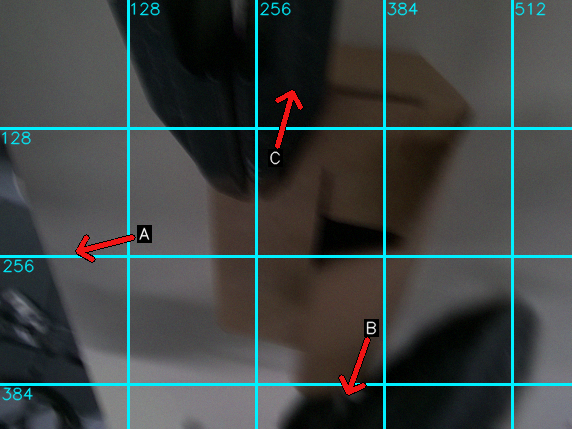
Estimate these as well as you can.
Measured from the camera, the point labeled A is 234 millimetres away.
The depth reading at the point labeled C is 60 millimetres.
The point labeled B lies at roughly 109 millimetres from the camera.
